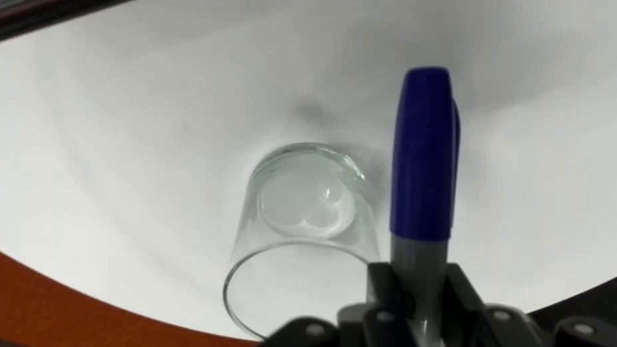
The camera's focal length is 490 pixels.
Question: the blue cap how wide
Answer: 1.7 cm

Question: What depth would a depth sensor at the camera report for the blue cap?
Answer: 13.3 cm

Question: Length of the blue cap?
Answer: 4.8 cm

